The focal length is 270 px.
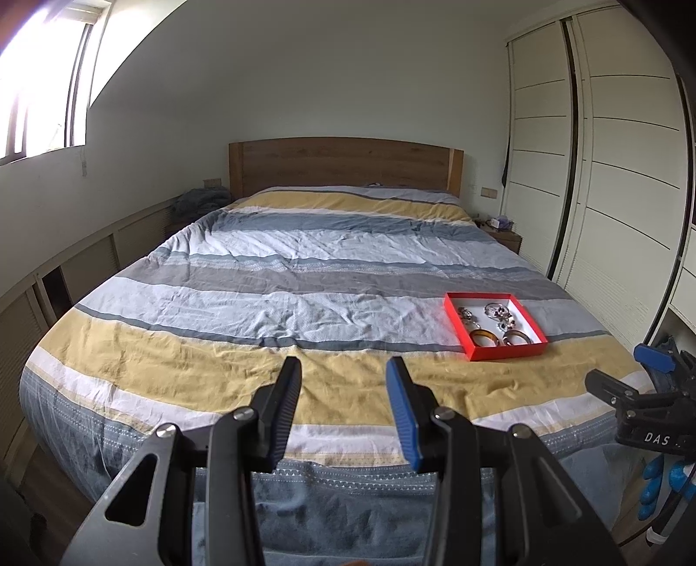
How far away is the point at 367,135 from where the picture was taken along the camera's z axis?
1.803 m

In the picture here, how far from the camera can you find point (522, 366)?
0.441m

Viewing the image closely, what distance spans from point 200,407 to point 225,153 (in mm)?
2111

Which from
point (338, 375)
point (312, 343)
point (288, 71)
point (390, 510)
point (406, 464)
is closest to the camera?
point (390, 510)

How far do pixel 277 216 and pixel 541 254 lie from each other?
1.837 metres

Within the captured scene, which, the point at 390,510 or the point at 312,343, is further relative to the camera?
the point at 312,343

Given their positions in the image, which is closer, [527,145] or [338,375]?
[338,375]

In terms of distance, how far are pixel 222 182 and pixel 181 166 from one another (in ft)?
1.341

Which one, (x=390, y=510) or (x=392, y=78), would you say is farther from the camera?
(x=392, y=78)

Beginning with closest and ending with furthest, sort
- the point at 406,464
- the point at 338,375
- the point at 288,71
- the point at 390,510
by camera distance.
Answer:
the point at 390,510, the point at 406,464, the point at 338,375, the point at 288,71

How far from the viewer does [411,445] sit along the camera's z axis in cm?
7.4

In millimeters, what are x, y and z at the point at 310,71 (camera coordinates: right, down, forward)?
(-267, -1731, 1542)

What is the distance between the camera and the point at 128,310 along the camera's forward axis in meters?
0.524

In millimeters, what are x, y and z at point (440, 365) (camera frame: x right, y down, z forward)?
(178, 135, 465)

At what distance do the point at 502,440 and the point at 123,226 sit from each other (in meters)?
1.924

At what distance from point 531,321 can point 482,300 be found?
14.7 centimetres

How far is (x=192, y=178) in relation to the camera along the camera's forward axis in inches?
74.18

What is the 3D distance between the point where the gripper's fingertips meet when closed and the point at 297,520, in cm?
24.0

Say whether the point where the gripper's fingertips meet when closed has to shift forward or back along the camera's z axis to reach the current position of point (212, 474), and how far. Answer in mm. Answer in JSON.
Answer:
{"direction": "back", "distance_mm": 78}

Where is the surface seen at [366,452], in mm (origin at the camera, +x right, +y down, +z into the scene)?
(28, 207, 304)

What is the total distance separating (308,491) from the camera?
9.36 inches

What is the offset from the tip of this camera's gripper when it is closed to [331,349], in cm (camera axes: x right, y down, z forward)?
(-2.4, 7.3, 37.0)

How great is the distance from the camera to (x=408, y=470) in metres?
0.279

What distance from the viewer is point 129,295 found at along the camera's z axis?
0.583m

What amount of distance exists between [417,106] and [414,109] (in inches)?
1.71

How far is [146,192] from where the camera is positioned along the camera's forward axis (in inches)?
54.80

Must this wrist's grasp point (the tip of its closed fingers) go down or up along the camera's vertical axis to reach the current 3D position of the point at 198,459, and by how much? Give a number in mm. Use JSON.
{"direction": "down", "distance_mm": 18}
